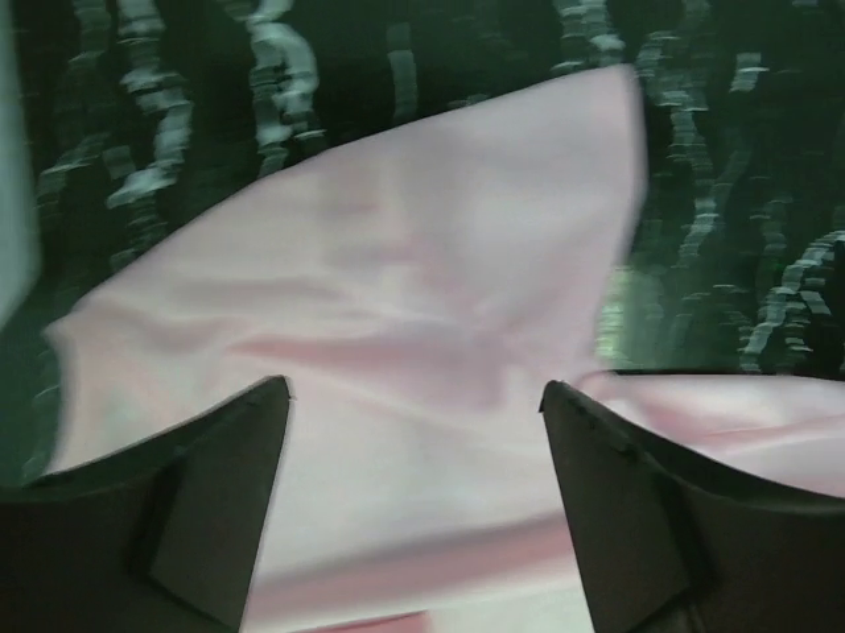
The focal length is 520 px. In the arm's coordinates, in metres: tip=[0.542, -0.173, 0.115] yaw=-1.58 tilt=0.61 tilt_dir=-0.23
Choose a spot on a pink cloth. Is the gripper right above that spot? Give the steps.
Pink cloth: at (396, 265)
Where the gripper would land: (389, 307)
Offset right in the picture ≈ 0.004 m
Offset up in the picture ≈ 0.020 m
Picture right, in the arm's axes = (cos(yaw), sin(yaw)) = (cos(-1.58), sin(-1.58)) = (-0.009, -1.000)
Picture up, in the arm's axes = (-sin(yaw), cos(yaw)) = (1.000, -0.009)
Move = offset right · picture right + offset up · picture up = 0.004 · (-0.009, -1.000) + 0.020 · (1.000, -0.009) = (0.020, -0.004) m
Goal = tip + move = (0.542, -0.173) + (0.020, -0.004) = (0.562, -0.177) m
Distance to move = √(0.020² + (-0.004)²) = 0.02040 m
Lined up (within 0.02 m)? 0.02040 ≥ 0.02, so no
